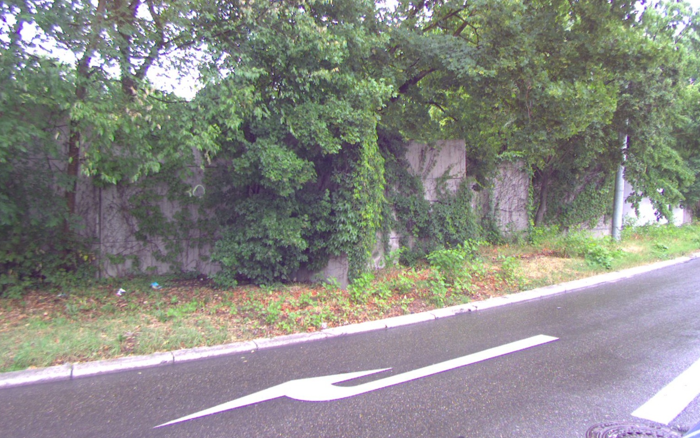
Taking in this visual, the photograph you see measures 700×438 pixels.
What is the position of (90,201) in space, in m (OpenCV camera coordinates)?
(-4.88, -0.31, 8.34)

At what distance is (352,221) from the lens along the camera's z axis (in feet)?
26.4

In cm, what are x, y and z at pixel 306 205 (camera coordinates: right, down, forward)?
(-78, -23, 813)

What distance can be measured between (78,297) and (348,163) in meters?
4.80

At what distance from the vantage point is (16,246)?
7270mm

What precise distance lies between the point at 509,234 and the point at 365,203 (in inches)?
366

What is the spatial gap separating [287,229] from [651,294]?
7208mm

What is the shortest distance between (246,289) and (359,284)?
187 cm

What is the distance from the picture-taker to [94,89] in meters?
5.39

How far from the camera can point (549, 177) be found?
59.4ft

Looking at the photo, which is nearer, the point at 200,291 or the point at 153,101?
the point at 153,101

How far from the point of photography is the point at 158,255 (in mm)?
9224

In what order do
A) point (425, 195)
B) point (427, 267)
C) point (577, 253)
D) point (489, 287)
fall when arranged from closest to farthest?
point (489, 287)
point (427, 267)
point (425, 195)
point (577, 253)

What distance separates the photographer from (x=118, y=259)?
8.60 metres

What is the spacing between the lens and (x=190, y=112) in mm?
6028

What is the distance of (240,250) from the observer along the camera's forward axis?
7986 mm

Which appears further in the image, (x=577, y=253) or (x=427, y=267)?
(x=577, y=253)

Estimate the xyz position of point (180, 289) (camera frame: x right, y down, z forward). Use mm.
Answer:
(-2929, 1159, 7721)

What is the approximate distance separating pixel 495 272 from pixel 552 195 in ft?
36.2

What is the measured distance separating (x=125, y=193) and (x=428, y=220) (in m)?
7.11

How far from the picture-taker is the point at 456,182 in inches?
478

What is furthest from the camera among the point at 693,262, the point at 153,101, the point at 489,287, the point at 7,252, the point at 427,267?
the point at 693,262

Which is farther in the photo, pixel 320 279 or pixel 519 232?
pixel 519 232
